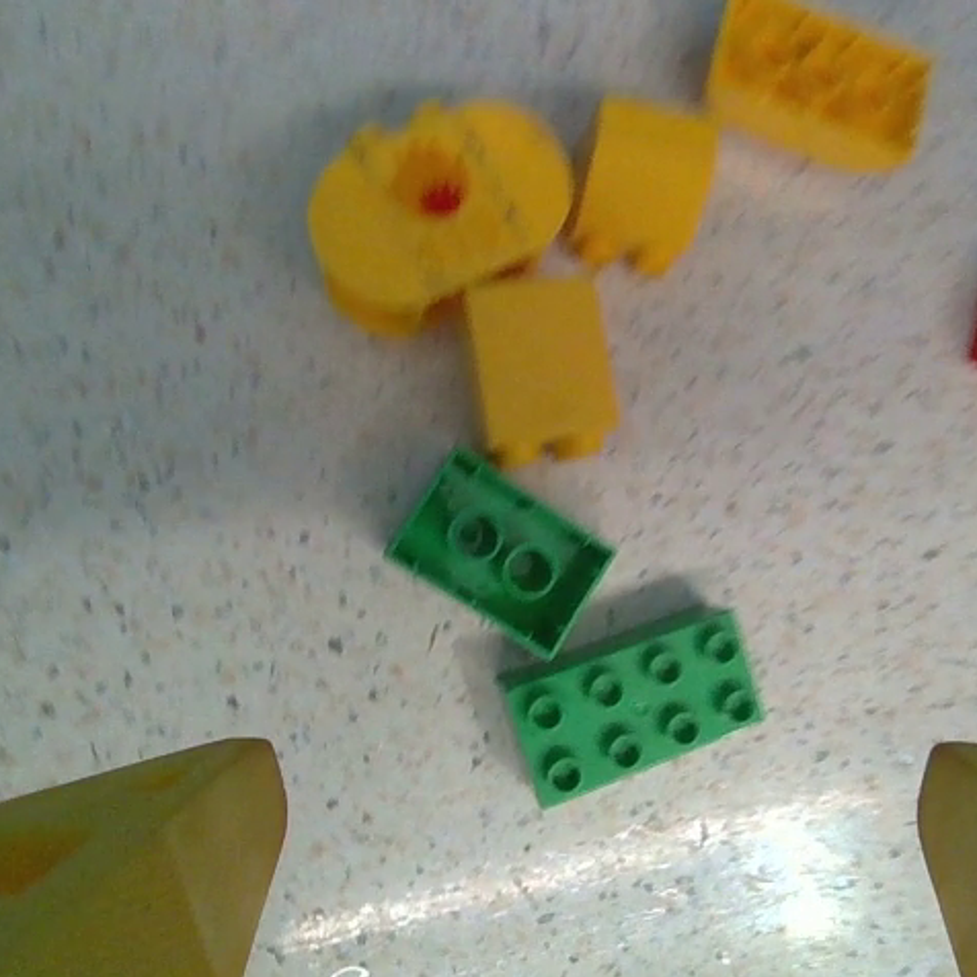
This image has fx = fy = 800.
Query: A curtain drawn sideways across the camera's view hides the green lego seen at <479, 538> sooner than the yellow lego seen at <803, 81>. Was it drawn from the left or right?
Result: left
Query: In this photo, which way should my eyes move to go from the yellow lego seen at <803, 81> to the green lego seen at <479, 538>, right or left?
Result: left
